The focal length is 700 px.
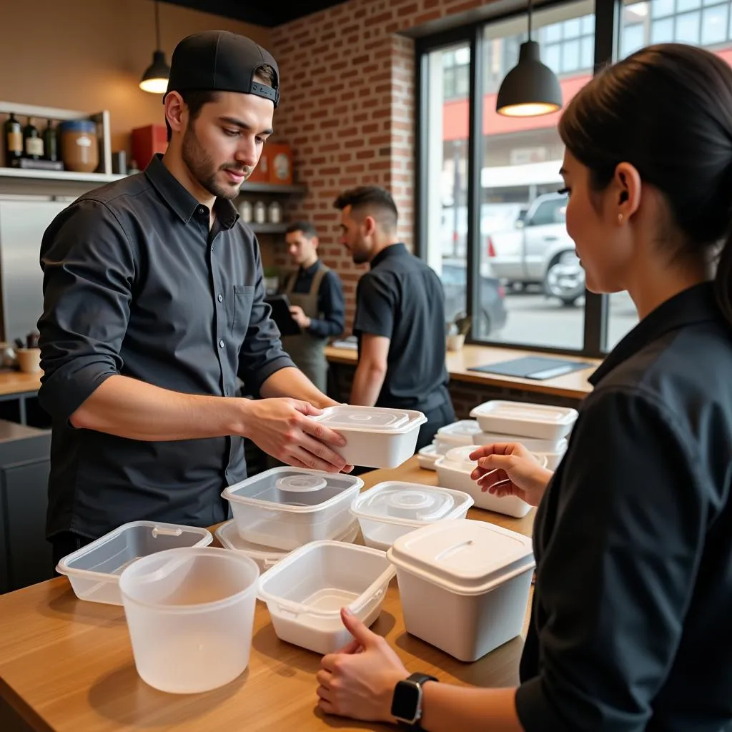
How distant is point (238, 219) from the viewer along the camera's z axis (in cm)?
184

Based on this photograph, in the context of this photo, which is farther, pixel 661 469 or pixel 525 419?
pixel 525 419

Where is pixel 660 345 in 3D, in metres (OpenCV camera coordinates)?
(0.32, -0.02, 0.77)

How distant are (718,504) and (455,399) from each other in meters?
3.57

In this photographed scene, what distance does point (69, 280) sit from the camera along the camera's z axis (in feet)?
4.63

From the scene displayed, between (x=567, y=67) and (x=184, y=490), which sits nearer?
(x=184, y=490)

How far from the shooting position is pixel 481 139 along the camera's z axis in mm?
4492

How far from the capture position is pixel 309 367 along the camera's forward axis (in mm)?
4375

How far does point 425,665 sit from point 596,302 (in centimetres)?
325

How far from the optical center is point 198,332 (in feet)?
5.27

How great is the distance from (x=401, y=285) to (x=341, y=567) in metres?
1.68

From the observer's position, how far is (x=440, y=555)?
3.66ft

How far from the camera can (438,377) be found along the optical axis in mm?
2996

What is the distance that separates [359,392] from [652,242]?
2036mm

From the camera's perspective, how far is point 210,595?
1182mm

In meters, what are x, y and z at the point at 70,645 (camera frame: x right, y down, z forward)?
(-0.48, 0.45, 1.13)

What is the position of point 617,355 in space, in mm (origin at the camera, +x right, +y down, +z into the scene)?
(310, -13, 862)

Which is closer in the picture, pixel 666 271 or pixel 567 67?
pixel 666 271

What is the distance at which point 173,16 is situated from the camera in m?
4.86

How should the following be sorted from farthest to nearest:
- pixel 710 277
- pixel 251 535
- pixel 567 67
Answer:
pixel 567 67 → pixel 251 535 → pixel 710 277

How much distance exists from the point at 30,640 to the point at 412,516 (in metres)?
0.74

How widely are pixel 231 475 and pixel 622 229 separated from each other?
45.8 inches

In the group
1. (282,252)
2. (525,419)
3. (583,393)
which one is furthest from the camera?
(282,252)
